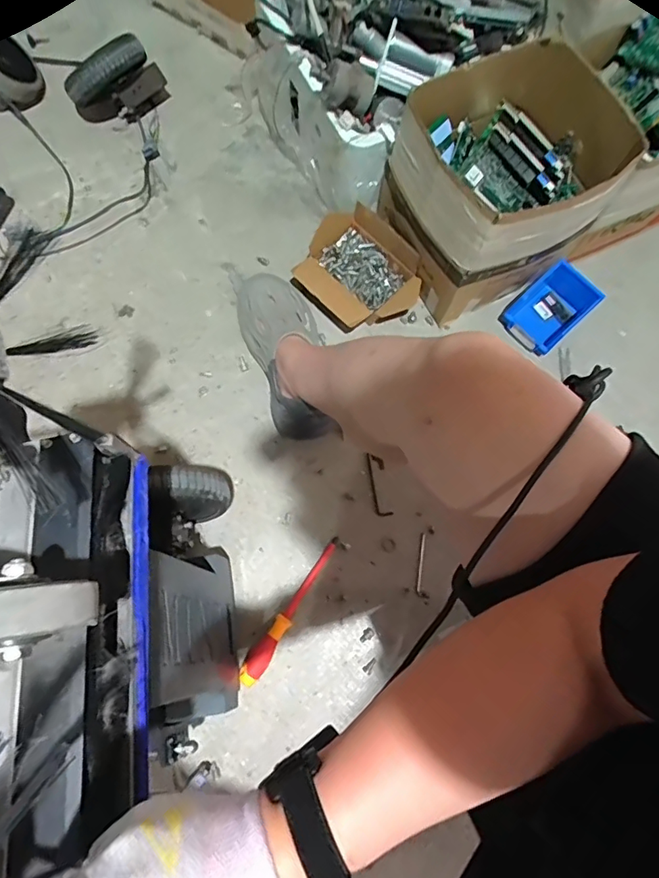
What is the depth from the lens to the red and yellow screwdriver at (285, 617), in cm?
79.9
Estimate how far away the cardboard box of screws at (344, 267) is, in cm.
89.6
